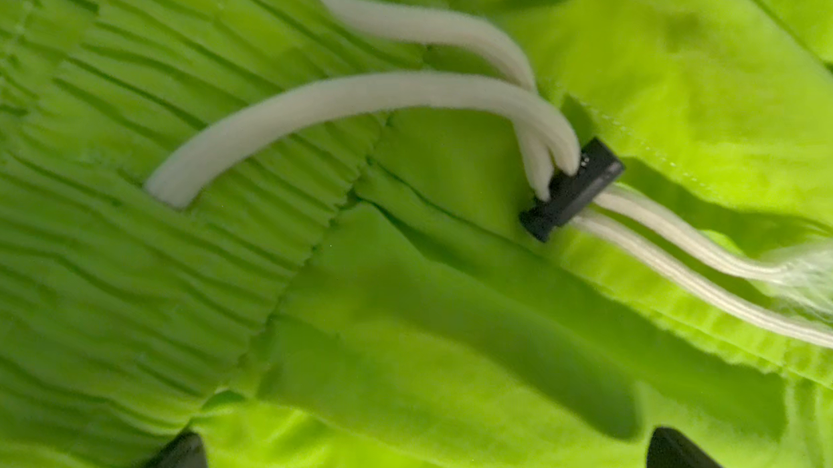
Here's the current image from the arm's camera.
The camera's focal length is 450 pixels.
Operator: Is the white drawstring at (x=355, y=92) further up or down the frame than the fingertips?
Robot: In the frame, the white drawstring at (x=355, y=92) appears further up.
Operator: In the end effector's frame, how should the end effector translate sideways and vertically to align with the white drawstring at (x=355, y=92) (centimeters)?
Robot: Shift 1.2 cm to the left and 6.5 cm up.
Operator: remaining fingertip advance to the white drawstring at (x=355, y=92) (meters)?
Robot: I'd say 0.019 m.
